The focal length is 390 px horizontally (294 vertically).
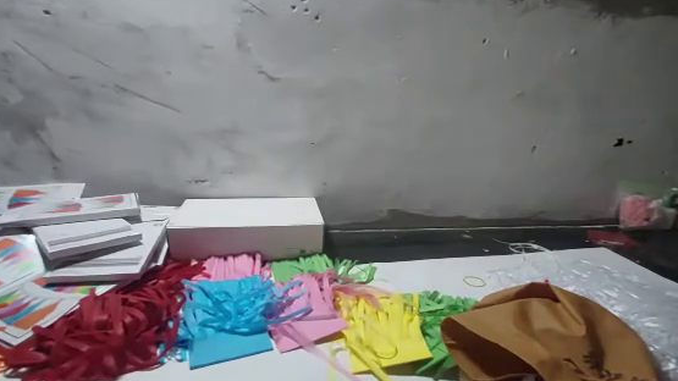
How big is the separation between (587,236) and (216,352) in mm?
1202

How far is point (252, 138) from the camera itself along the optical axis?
1043mm

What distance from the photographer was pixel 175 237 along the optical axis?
0.902m

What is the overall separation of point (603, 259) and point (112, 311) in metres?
1.107

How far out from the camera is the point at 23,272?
29.84 inches

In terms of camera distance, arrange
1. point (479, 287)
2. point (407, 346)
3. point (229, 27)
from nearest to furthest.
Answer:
point (407, 346) → point (479, 287) → point (229, 27)

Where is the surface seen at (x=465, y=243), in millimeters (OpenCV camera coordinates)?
(361, 201, 1085)

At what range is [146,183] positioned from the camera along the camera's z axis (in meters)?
1.067

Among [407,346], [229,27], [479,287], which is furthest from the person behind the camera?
[229,27]

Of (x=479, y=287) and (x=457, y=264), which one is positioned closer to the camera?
(x=479, y=287)

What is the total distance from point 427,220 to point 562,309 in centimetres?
71.5

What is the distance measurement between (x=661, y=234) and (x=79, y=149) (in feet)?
6.086

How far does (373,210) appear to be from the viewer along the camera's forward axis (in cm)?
118.8

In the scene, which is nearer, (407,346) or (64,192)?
(407,346)

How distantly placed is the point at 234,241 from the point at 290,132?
1.321 feet

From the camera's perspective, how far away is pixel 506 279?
0.809 metres

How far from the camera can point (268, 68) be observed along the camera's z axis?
3.171 ft

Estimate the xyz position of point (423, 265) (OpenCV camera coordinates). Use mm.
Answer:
(211, 249, 946)

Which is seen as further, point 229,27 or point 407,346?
point 229,27

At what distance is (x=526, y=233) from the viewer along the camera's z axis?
4.110 ft

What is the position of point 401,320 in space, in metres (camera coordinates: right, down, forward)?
(0.108, 0.296, 0.654)

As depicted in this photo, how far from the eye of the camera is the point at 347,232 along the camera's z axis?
1198 millimetres

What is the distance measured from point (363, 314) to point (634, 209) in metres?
1.098
